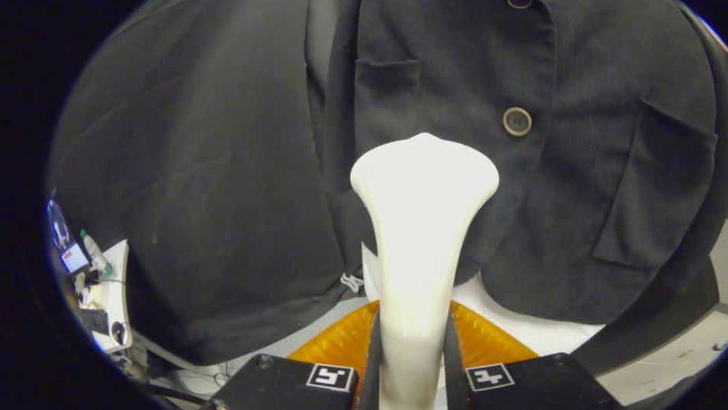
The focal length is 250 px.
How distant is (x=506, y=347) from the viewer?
0.072m

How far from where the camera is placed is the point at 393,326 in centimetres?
10.4

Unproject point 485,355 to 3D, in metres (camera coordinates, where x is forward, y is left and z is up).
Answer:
(0.070, -0.043, -0.068)

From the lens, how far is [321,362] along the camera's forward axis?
0.251 ft

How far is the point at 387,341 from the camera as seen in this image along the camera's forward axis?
0.100 metres

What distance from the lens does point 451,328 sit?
0.321 feet

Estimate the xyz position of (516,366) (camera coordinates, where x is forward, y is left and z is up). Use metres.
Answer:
(0.052, -0.045, -0.063)

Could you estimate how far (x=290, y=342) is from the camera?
236mm

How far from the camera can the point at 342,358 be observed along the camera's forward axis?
0.265 ft

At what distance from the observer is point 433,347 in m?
0.093

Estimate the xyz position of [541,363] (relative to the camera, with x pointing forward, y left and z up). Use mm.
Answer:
(49, -54, -63)

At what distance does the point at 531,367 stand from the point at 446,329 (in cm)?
5.4

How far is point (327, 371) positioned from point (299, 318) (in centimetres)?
23.3

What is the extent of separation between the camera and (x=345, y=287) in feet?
1.001

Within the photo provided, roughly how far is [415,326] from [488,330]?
1.36 inches
